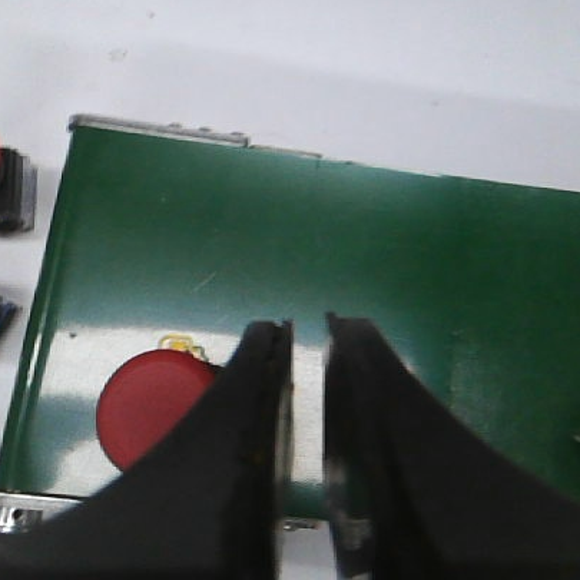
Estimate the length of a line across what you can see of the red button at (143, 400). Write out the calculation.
Physical span ≈ 3.7 cm
Endpoints: (100, 444), (188, 356)
Span in the image = √((188 − 100)² + (444 − 356)²) = 124 px
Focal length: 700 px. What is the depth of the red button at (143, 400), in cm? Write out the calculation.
Distance from the camera = focal length × physical span / span in the image = 700 × 3.7 / 124 = 20.9 cm
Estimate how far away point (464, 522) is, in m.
0.06
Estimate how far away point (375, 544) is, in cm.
7.6
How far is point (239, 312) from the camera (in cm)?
29.1
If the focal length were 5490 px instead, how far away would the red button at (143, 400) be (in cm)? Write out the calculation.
Distance from the camera = focal length × physical span / span in the image = 5490 × 3.7 / 124 = 163.8 cm
